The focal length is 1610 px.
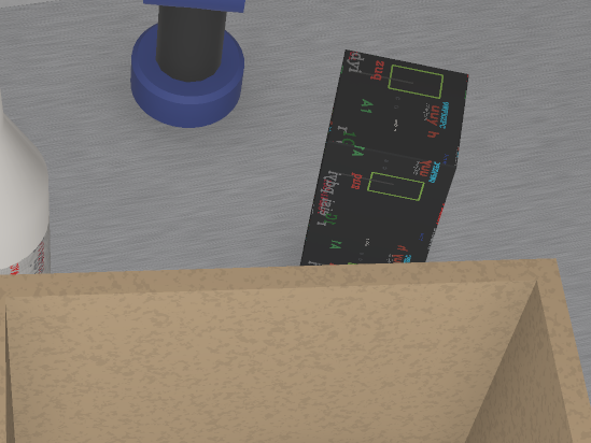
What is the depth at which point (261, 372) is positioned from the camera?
0.892 meters

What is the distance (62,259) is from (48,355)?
23.0 cm

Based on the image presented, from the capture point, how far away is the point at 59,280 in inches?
31.79

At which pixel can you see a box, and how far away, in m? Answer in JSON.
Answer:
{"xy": [385, 162], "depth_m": 0.909}

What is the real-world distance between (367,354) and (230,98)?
1.024 feet

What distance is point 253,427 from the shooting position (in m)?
0.947

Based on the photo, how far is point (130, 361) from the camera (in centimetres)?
86.6

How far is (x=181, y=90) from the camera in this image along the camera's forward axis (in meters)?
1.122

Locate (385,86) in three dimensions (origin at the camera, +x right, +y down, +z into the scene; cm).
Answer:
(5.2, -7.8, 92.9)

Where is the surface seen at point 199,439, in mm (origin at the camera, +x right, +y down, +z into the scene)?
(-57, 129, 953)

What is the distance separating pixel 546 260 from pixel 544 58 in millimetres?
408

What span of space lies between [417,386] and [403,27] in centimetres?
38.7

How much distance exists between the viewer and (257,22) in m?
1.213

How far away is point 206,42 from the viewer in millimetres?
1096

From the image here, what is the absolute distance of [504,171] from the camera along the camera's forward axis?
115.9 cm
